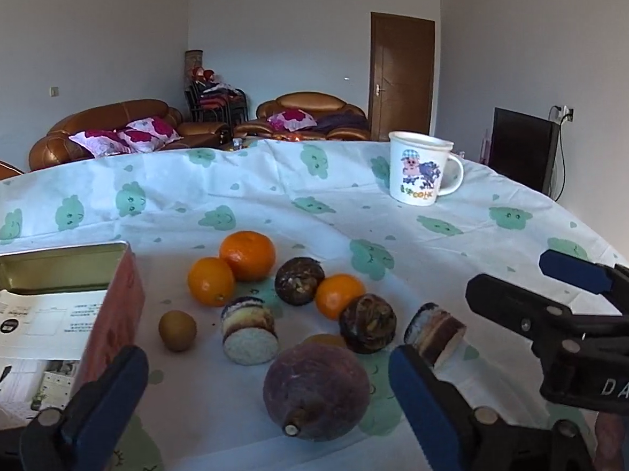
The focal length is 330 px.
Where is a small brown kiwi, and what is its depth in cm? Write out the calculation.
Location: (176, 331)
Opposite edges: (178, 310), (178, 353)
Apparent span = 353 - 310 = 43 px
Real span: about 2.8 cm
Depth = focal length * real span / apparent span = 330 * 2.8 / 43 = 21.5 cm
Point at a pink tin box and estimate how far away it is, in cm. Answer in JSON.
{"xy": [9, 338], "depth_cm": 19.6}
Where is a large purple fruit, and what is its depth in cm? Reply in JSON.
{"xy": [317, 391], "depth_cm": 12.9}
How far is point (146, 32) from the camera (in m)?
3.10
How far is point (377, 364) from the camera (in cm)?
19.3
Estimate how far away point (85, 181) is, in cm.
41.7
